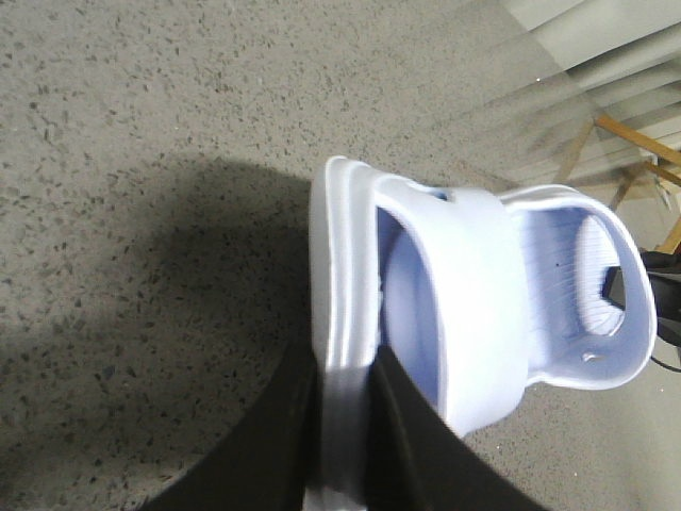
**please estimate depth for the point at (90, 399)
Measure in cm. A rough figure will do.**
15

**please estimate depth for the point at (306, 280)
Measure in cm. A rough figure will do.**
23

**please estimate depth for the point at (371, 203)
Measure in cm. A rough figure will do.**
13

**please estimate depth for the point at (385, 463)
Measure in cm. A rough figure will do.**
8

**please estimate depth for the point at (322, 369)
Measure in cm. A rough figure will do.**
10

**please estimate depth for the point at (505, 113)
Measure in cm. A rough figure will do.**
51

